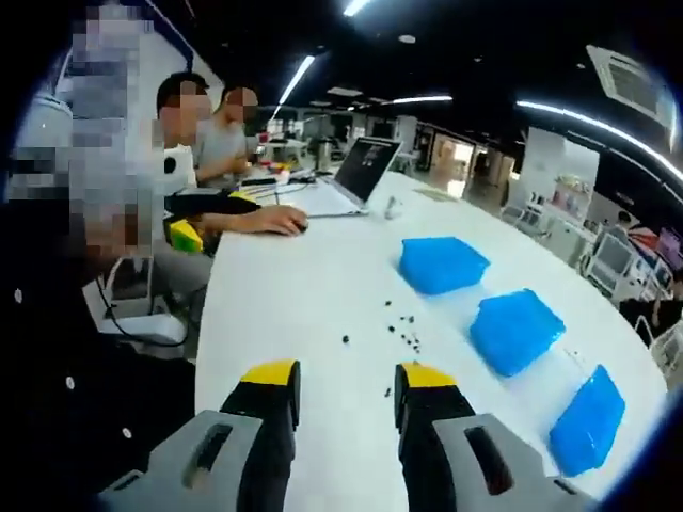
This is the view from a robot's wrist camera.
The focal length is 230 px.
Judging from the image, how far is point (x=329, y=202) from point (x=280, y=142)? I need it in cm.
512cm.
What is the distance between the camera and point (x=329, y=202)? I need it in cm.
72cm.
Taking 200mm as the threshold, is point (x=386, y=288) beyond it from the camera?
Yep.
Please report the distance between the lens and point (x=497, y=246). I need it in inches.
24in.
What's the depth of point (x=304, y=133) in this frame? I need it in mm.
4833mm.
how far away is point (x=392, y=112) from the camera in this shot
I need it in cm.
465cm.
